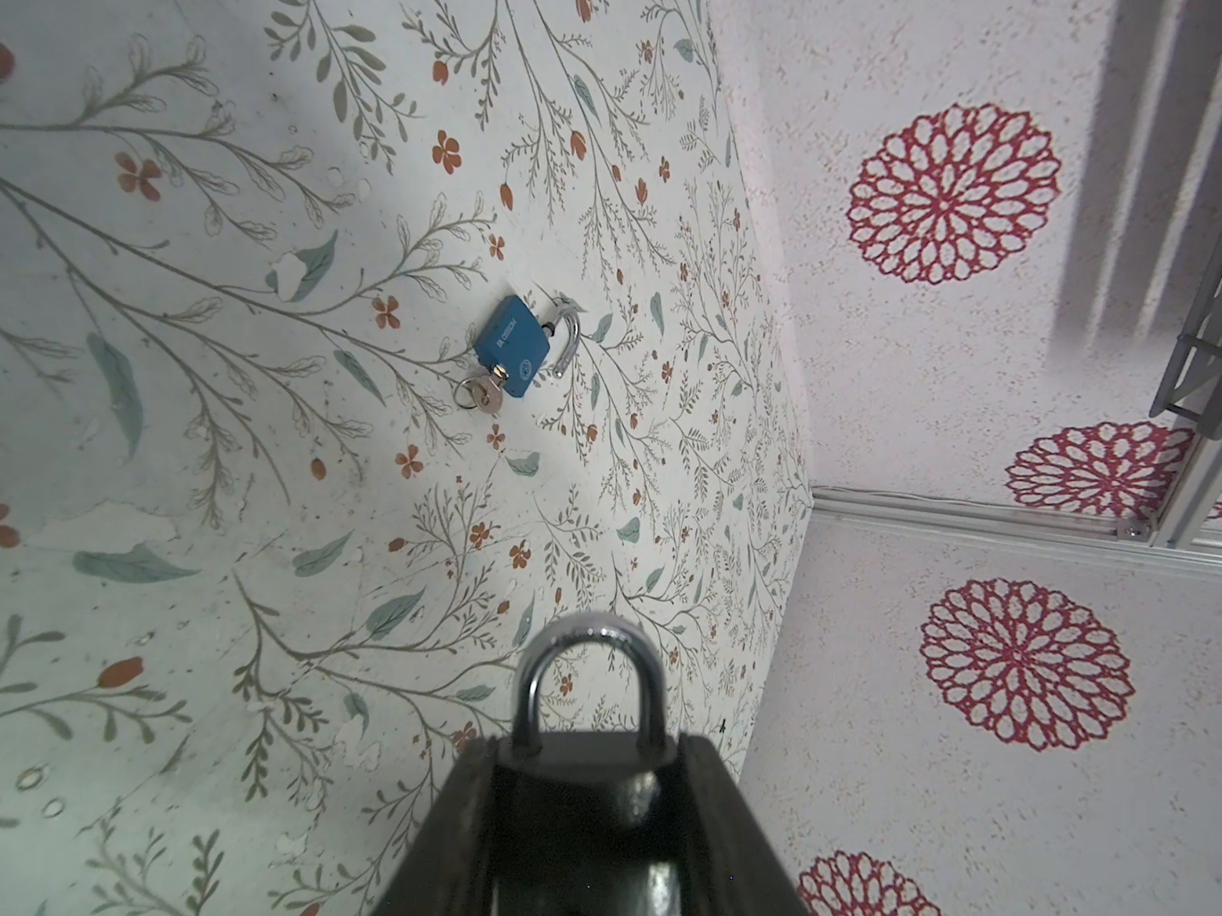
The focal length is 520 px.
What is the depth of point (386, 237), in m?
0.226
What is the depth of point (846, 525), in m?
0.862
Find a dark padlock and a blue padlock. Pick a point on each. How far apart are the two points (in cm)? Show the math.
Dark padlock: pixel (587, 788), depth ~ 7.9 cm
Blue padlock: pixel (514, 344), depth ~ 27.2 cm
Gap in the image plane ~ 11.1 cm
Depth gap = 27.2 - 7.9 = 19.3 cm
Total distance = sqrt(gap in the image plane**2 + depth gap**2) = sqrt(11.1**2 + 19.3**2) = 22.3 cm
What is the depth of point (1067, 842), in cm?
55.7
